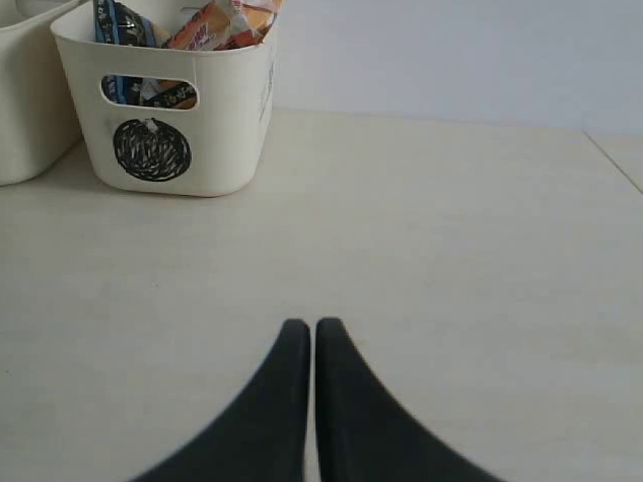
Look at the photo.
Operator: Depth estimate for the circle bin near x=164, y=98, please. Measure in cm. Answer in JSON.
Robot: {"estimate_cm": 42}
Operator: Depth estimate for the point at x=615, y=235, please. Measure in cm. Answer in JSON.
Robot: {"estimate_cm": 48}
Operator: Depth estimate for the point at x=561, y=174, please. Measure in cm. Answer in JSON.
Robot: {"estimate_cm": 57}
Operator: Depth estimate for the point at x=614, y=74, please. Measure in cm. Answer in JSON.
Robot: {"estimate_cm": 62}
